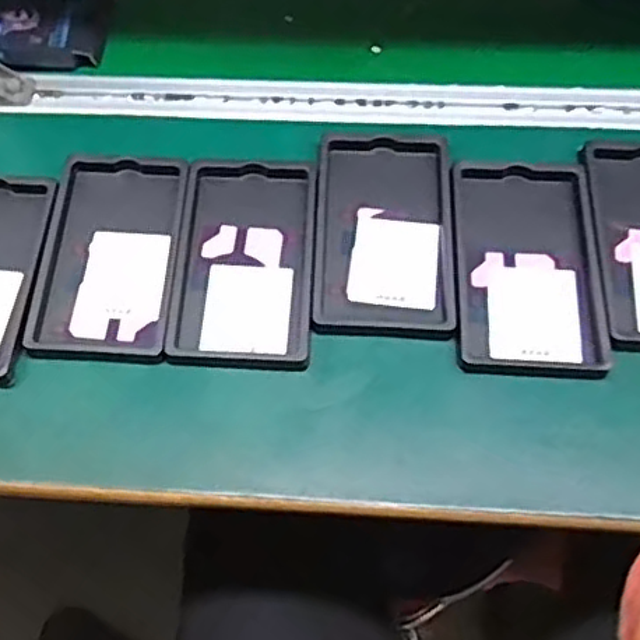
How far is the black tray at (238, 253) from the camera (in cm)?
54.6
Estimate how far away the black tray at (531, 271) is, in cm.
53.2
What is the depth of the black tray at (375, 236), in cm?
55.3
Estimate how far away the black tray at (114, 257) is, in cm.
55.3
